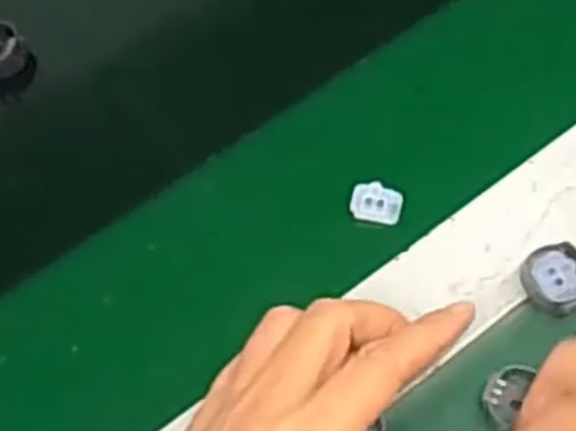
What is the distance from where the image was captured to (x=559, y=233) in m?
0.407

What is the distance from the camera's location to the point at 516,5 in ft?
1.586

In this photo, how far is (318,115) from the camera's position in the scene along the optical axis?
0.447 metres

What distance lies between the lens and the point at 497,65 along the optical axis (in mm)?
463

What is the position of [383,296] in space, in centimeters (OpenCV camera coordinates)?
(3.9, 3.3, 40.1)

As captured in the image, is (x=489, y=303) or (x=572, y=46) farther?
(x=572, y=46)

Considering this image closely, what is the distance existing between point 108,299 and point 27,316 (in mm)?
33

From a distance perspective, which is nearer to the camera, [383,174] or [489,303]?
[489,303]

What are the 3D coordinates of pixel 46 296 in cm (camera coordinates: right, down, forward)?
(-10.1, 3.4, 43.1)

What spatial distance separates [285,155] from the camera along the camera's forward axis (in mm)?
444

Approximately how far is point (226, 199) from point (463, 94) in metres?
0.120

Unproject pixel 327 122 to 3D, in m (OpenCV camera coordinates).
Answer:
(0.018, -0.042, 0.447)

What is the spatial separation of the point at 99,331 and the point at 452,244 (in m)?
0.155

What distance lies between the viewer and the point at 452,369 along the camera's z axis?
387 mm

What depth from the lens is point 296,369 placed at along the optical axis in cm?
34.3

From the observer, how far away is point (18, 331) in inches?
16.91

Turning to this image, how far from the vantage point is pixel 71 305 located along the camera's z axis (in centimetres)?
43.1

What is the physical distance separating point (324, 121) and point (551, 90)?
0.359 ft

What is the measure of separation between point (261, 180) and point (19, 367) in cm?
12.8

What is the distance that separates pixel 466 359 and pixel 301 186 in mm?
111
